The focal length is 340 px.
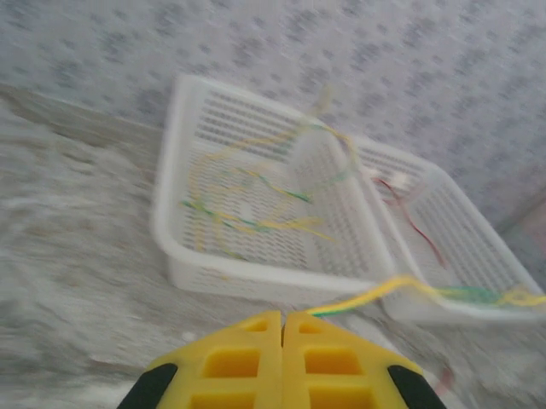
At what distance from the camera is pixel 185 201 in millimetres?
444

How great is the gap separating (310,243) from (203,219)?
15.9cm

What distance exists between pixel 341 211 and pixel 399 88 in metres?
0.262

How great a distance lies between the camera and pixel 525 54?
1.823ft

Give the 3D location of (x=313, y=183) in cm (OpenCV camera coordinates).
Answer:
(5.9, -3.5, 54.5)

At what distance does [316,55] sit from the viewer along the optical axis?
515mm

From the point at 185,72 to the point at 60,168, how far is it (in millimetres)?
226

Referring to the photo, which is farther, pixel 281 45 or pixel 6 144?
pixel 281 45

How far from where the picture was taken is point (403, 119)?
615 millimetres

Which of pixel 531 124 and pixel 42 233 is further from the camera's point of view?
pixel 531 124

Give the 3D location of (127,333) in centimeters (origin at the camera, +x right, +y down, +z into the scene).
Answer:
(-13.8, 11.9, 30.6)

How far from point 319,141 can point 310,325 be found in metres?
0.512

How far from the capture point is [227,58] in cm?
50.0

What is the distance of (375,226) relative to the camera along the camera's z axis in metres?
0.417

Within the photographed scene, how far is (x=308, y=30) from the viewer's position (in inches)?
19.20

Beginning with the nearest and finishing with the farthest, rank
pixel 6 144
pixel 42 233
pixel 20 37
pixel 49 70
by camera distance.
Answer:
pixel 42 233, pixel 6 144, pixel 20 37, pixel 49 70

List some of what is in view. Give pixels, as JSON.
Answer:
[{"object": "yellow-green cable", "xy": [376, 295]}]

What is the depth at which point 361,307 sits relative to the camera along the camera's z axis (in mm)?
461
